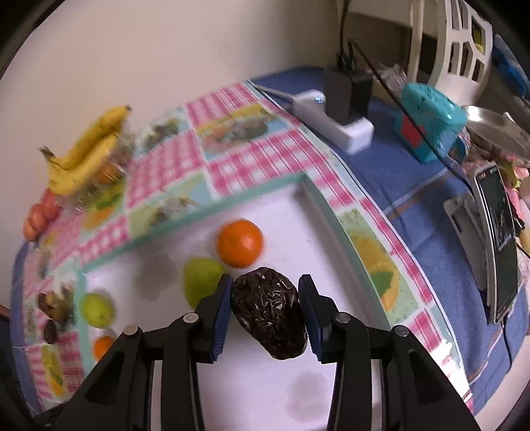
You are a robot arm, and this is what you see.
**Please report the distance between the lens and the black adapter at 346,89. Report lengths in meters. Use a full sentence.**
In this image, the depth of the black adapter at 346,89 is roughly 0.159 meters.

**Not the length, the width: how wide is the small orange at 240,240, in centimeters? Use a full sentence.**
In reality, the small orange at 240,240 is 3.7 centimeters wide.

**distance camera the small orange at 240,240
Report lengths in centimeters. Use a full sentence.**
The small orange at 240,240 sits 15.0 centimeters from the camera.

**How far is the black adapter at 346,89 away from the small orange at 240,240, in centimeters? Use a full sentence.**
Measured point to point, the black adapter at 346,89 and the small orange at 240,240 are 18.1 centimeters apart.

